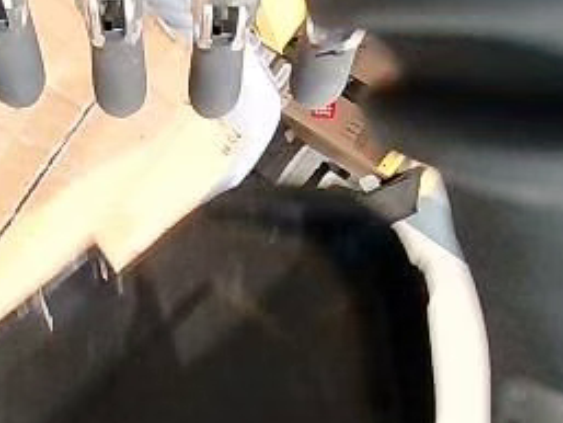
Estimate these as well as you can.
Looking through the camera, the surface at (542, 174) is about 6cm away.
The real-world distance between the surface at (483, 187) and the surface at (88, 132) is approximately 32cm.
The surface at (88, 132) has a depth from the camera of 35cm.
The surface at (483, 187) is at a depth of 6cm.
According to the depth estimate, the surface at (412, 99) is 7cm from the camera.
